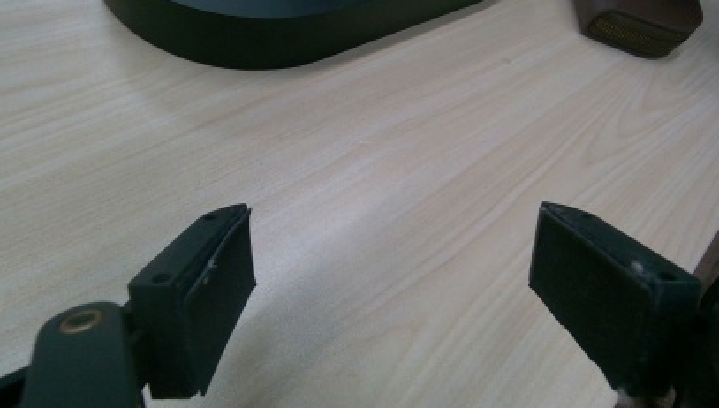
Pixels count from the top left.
Operator: Can you tell if point (264, 364) is closer to the camera than point (393, 98)? Reply YES or NO.
Robot: YES.
Operator: Which is the closer of the two, point (142, 237) or point (207, 106)?
Robot: point (142, 237)
Operator: How far from the camera would you say point (433, 225) is? [cm] Just the number.
Robot: 16.9
